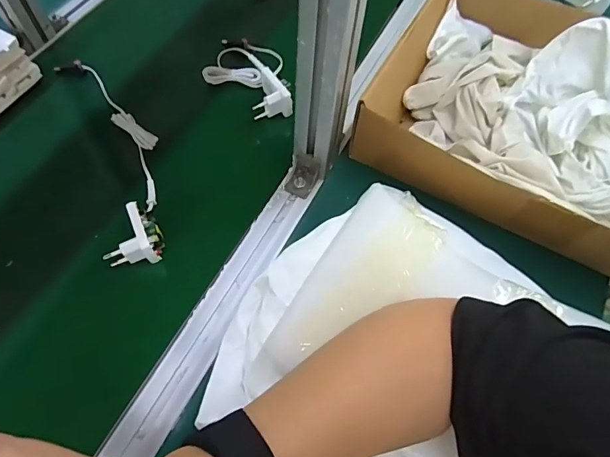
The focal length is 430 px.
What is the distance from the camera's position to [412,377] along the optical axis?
0.27 metres

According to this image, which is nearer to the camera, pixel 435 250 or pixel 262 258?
pixel 435 250

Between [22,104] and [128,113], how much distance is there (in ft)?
0.55

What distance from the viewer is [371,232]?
0.37 meters

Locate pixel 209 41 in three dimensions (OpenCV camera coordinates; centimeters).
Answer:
(-13.7, -26.5, 58.7)

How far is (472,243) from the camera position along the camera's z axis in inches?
16.16

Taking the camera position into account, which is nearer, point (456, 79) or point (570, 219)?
point (570, 219)

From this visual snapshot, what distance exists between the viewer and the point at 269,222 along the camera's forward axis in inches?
18.12

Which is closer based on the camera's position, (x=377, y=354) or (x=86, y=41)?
(x=377, y=354)

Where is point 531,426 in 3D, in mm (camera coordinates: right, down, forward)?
(114, 100, 233)

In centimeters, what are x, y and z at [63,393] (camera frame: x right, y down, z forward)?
(-27.0, 18.4, 47.2)

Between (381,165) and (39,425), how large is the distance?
1.513 ft

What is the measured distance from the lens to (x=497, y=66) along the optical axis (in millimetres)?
513

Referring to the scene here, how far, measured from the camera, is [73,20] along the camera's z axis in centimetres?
60.0

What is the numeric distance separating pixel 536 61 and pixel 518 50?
0.05 metres

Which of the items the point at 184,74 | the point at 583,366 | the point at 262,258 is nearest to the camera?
the point at 583,366

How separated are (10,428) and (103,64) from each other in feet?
1.65

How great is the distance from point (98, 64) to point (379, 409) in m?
0.63

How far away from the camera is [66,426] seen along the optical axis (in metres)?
0.47

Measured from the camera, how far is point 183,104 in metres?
0.53

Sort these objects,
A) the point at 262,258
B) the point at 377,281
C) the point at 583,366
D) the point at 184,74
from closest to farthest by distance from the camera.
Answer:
the point at 583,366 < the point at 377,281 < the point at 262,258 < the point at 184,74

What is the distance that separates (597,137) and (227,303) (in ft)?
1.32

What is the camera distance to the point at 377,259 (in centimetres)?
37.1
